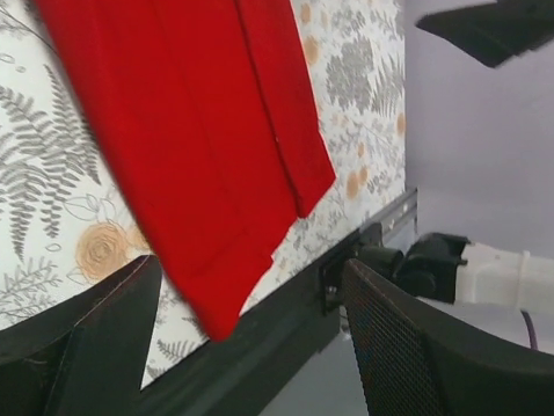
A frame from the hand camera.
> How much lateral travel brings the tool tip in line with the red cloth at pixel (169,20), in centimetres? Tell me briefly.
6 cm left, more or less.
> Robot self-check: advance 40 cm in gripper direction; still short of the red cloth at pixel (169,20)?
no
